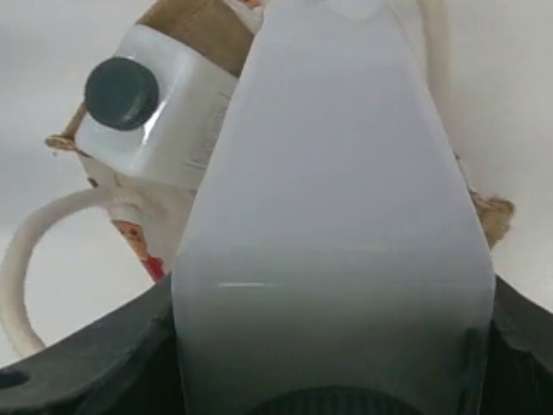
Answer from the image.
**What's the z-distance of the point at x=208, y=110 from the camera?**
The depth is 37 centimetres.

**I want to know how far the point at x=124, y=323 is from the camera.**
Depth: 10 centimetres.

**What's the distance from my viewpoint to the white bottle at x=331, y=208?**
That's 10 centimetres.

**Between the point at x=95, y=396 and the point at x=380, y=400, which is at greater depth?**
The point at x=380, y=400 is the more distant one.

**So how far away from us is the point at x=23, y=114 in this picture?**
It's about 57 centimetres away.

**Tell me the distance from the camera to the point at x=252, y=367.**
The depth is 10 centimetres.

